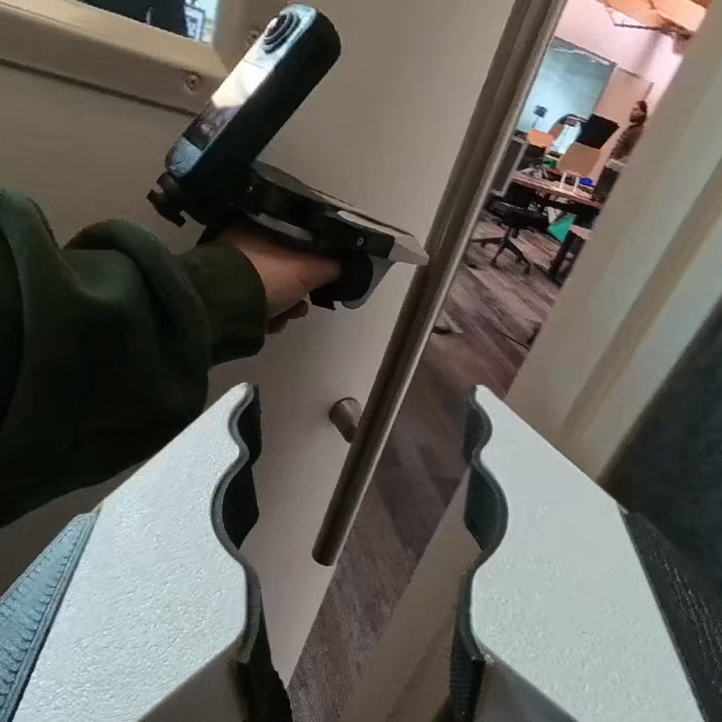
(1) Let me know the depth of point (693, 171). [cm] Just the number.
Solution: 32.8
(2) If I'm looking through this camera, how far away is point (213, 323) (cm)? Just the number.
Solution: 31.6
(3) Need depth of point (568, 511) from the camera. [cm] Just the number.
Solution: 9.0
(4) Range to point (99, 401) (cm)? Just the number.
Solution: 28.2
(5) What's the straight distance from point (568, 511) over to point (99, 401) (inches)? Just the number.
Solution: 9.8
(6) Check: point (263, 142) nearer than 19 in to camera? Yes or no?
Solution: Yes
